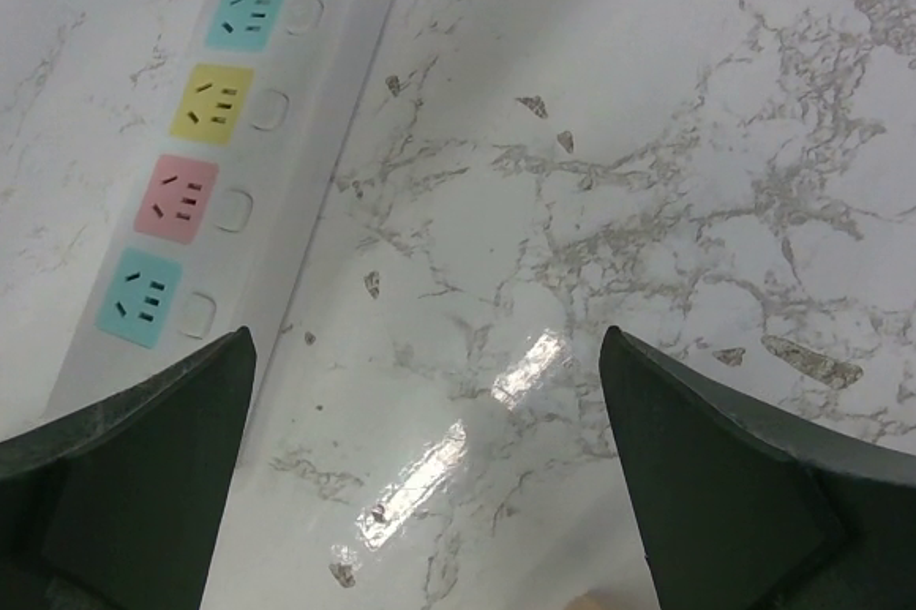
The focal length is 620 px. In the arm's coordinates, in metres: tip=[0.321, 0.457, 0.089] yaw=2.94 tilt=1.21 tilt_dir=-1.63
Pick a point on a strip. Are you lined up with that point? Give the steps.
Strip: at (191, 198)
Where the gripper would land, going straight down: (499, 383)
Gap right in the image ≈ -0.113 m
Gap up in the image ≈ 0.075 m
Image right, in the arm's axes = (cos(yaw), sin(yaw)) = (cos(2.94), sin(2.94)) = (-0.980, 0.200)
Image up, in the arm's axes = (-sin(yaw), cos(yaw)) = (-0.200, -0.980)
Move = gap right × image right + gap up × image up = -0.113 × (-0.980, 0.200) + 0.075 × (-0.200, -0.980) = (0.096, -0.096) m
New position = tip + move = (0.321, 0.457) + (0.096, -0.096) = (0.417, 0.361) m
Length of the move = √(0.096² + (-0.096)²) = 0.136 m
Lined up (within 0.02 m)? 0.136 ≥ 0.02, so no
